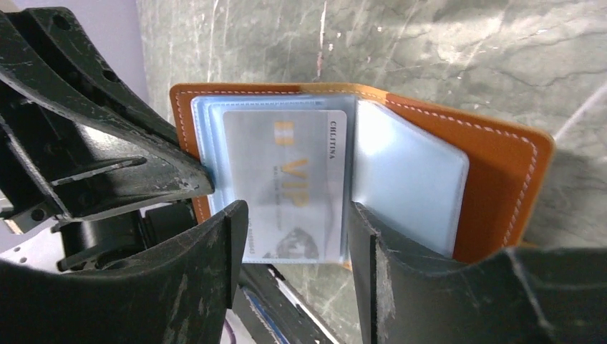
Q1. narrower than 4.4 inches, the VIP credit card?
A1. Yep.

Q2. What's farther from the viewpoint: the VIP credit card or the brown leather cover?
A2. VIP credit card

